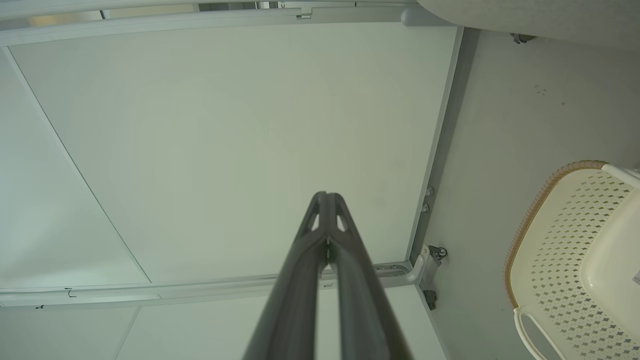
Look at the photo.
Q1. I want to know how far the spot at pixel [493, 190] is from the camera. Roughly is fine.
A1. approximately 665 millimeters

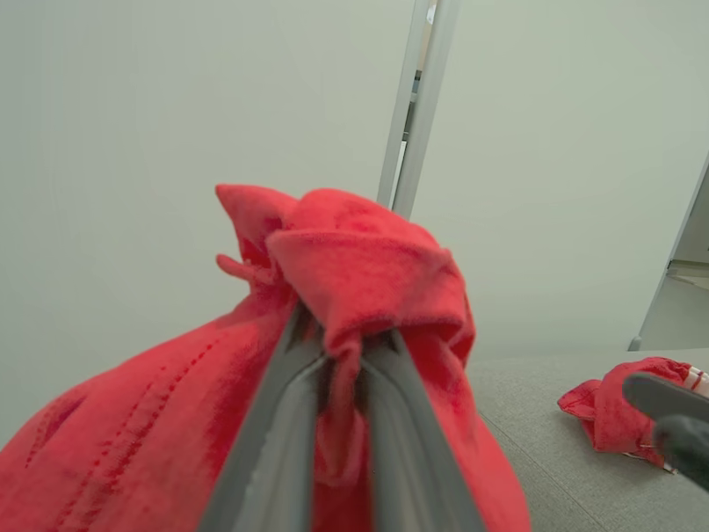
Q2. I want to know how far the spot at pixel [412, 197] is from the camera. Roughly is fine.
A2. approximately 851 millimeters

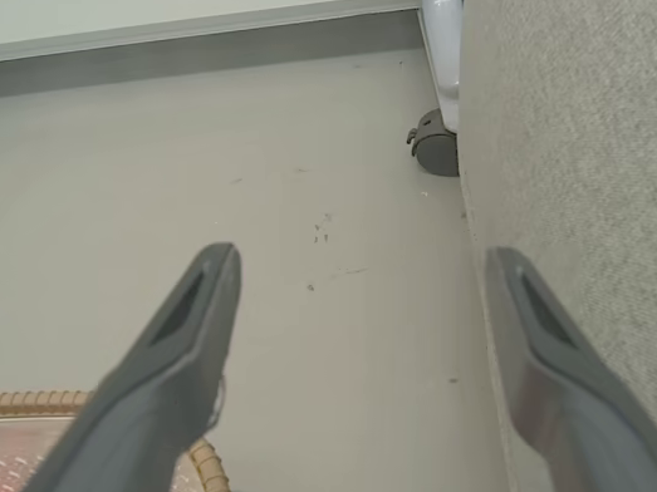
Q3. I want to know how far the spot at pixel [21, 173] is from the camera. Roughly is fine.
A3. approximately 653 millimeters

